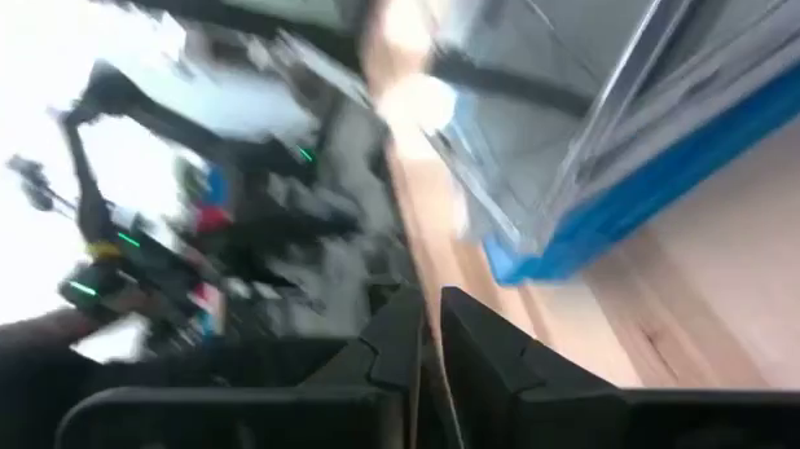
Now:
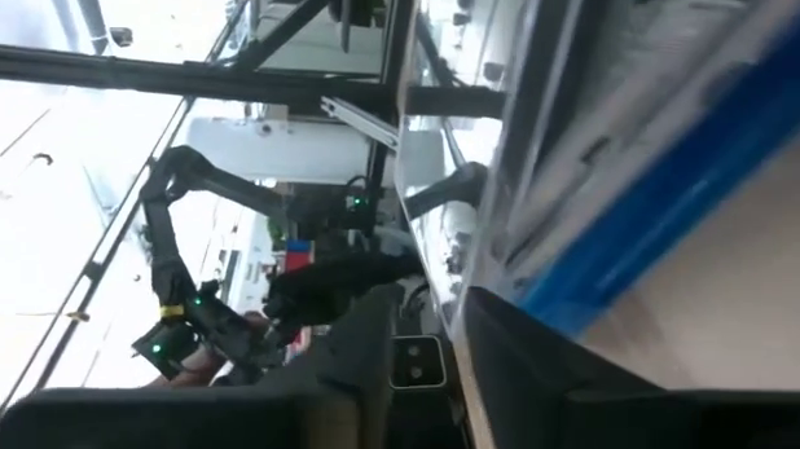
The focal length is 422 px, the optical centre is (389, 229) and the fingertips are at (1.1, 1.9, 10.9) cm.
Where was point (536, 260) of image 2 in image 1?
[602, 183]
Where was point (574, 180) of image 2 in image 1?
[665, 112]
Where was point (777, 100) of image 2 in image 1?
out of view
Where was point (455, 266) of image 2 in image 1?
[499, 198]
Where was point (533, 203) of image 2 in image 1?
[621, 131]
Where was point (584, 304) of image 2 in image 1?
[602, 236]
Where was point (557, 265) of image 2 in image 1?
[612, 190]
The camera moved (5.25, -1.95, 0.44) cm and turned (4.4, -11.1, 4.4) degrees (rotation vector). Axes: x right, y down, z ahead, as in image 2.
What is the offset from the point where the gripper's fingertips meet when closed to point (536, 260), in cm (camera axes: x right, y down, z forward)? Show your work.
Match in image 1: (602, 183)
Lens distortion: small
Without the rotation = (602, 183) rotated by (-4.4, 11.1, -4.4) degrees = (711, 190)
Disparity in x = 711 - 536 = 175 px
Pixels from centre = 711 - 389 = 322 px
Depth = (focal length * move right - pixels from centre * move ahead) / disparity = (422 * 5.25 - 322 * 0.44) / 175 = (2215.5 - 141.68) / 175 = 2073.82 / 175 = 11.9 cm
Right of the camera = (x - centre x) * depth / focal length = (536 - 389) * 11.9 / 422 = 4.1 cm
Down from the camera = (y - centre y) * depth / focal length = (260 - 229) * 11.9 / 422 = 0.9 cm
From the fingertips = (right, down, depth) - fingertips = (4.1, 0.9, 11.9) - (1.1, 1.9, 10.9) = (3.0, -1.0, 1.0) cm
Between the fingers? maybe
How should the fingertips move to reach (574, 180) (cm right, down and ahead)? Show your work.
Match in image 1: (665, 112)
Lens distortion: small
Without the rotation = (665, 112) rotated by (-4.4, 11.1, -4.4) degrees = (781, 103)
Disparity in x = 781 - 574 = 207 px
Pixels from centre = 781 - 389 = 392 px
Depth = (focal length * move right - pixels from centre * move ahead) / disparity = (422 * 5.25 - 392 * 0.44) / 207 = (2215.5 - 172.48) / 207 = 2043.02 / 207 = 9.9 cm
Right of the camera = (x - centre x) * depth / focal length = (574 - 389) * 9.9 / 422 = 4.3 cm
Down from the camera = (y - centre y) * depth / focal length = (180 - 229) * 9.9 / 422 = -1.1 cm
From the fingertips = (right, down, depth) - fingertips = (4.3, -1.1, 9.9) - (1.1, 1.9, 10.9) = (3.2, -3.0, -1.0) cm
Between the fingers? no
